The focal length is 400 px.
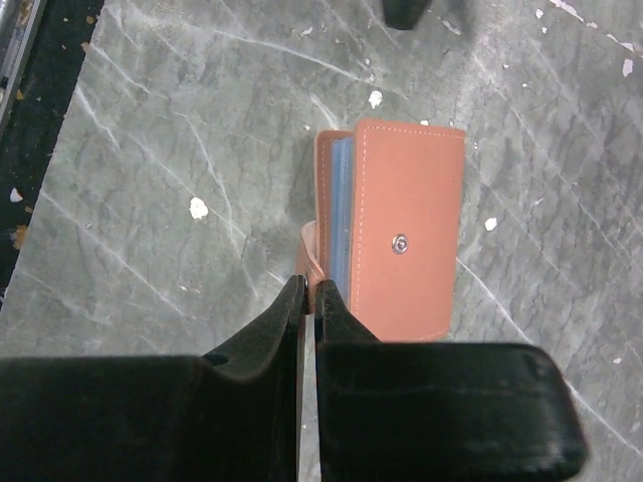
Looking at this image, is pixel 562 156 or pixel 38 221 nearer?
pixel 38 221

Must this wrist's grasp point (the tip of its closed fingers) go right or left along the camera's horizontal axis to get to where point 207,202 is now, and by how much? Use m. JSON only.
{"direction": "left", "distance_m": 0.059}

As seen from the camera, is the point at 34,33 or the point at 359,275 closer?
the point at 359,275

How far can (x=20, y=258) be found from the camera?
19.6cm

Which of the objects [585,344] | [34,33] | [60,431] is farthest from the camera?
[585,344]

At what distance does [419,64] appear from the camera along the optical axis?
201 millimetres

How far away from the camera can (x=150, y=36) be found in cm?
18.4

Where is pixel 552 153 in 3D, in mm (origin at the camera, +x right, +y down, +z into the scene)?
(124, -47, 218)

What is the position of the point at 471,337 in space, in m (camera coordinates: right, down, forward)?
(0.085, 0.060, 0.235)

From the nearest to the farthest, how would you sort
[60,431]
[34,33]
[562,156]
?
[60,431] < [34,33] < [562,156]

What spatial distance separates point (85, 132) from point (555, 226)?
0.837ft

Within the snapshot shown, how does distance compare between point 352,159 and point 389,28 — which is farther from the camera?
point 389,28

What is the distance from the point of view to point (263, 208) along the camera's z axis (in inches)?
8.09

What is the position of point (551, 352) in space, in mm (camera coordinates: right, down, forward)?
(138, 72, 244)

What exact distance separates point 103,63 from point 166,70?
0.028 meters

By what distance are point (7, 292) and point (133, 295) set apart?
0.201ft

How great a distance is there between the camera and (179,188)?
198 millimetres

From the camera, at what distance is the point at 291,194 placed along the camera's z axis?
0.206m

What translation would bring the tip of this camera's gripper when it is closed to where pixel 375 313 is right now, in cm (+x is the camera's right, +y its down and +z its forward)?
(2.4, 1.7, 2.7)

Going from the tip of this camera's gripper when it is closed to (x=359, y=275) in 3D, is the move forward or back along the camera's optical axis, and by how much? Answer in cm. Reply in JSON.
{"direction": "forward", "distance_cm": 2.0}

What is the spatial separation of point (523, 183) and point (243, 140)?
155 mm

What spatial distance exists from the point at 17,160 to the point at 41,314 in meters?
0.081

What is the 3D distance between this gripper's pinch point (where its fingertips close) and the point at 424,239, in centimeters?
6.0

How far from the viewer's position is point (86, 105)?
18.6 centimetres

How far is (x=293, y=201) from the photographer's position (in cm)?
20.7

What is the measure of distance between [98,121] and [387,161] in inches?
5.47

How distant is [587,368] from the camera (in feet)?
0.818
